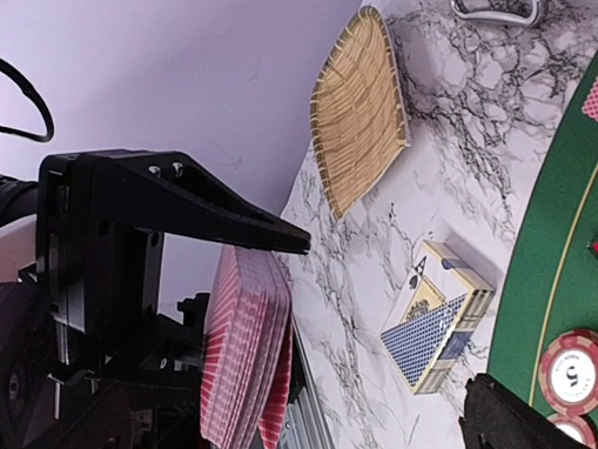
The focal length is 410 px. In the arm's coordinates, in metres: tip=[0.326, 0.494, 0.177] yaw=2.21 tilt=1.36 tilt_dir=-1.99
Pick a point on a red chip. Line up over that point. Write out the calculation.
Red chip: pixel (577, 361)
Where the gripper would land: (298, 408)
Gap right in the picture ≈ -0.002 m
Gap up in the picture ≈ 0.009 m
Picture right, in the arm's axes = (cos(yaw), sin(yaw)) = (cos(2.21), sin(2.21)) = (-0.597, 0.803)
Picture up, in the arm's axes = (-sin(yaw), cos(yaw)) = (-0.803, -0.597)
Move = gap right * picture right + gap up * picture up = -0.002 * (-0.597, 0.803) + 0.009 * (-0.803, -0.597) = (-0.006, -0.007) m
Goal = tip + move = (0.326, 0.494) + (-0.006, -0.007) = (0.320, 0.487) m
Distance to move = sqrt((-0.006)^2 + (-0.007)^2) = 0.009 m
Lined up already (within 0.02 m)? 0.009 < 0.02, so yes
